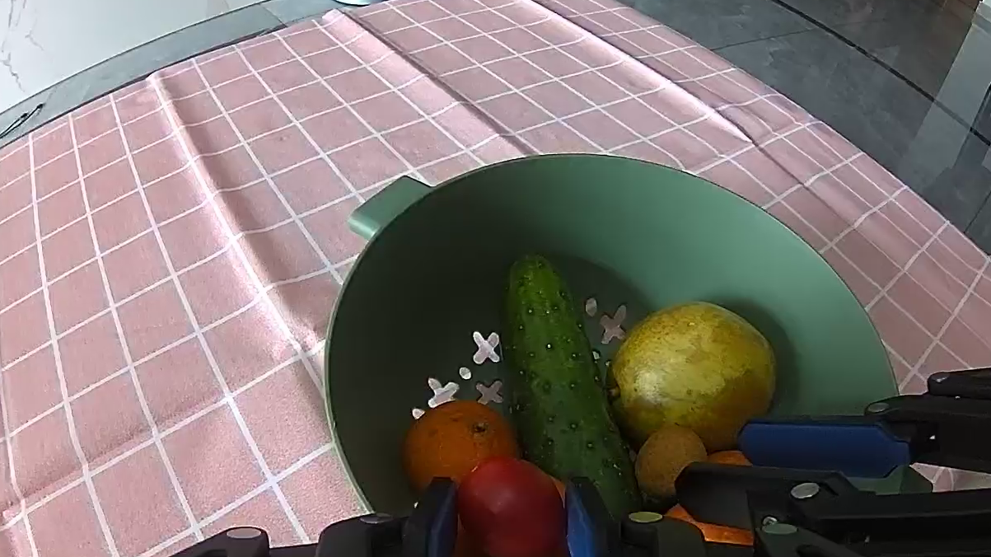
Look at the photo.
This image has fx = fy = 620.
Prompt: Down or up: in the picture, where is the green bowl @ (641, 236) compared with the bumpy dark green cucumber?
Response: up

Prompt: The green bowl @ (641, 236) is the goal; which way does the red tomato @ (508, 504) move relative to the camera: farther or closer?
Response: farther

Prompt: The red tomato @ (508, 504) is fixed in place. Closer to the camera or farther from it: which way does the bumpy dark green cucumber have to go to reach it?
Response: closer

Prompt: Is the red tomato @ (508, 504) narrow enough for the robot's fingers, which open to 12 millimeters? Yes or no?
Response: no

Prompt: Determine whether the green bowl @ (641, 236) is down or up from the red tomato @ (508, 504) in the image.
Response: up

